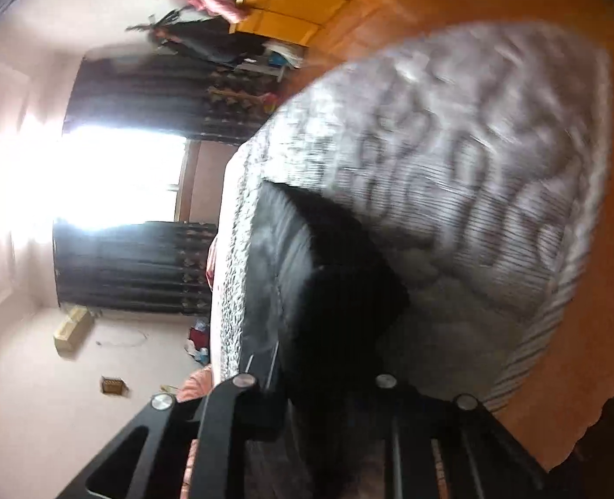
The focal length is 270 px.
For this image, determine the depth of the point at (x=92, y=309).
278 cm
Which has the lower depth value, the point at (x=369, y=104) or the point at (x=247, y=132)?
The point at (x=369, y=104)
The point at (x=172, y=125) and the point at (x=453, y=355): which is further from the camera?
The point at (x=172, y=125)
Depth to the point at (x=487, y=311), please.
8 cm
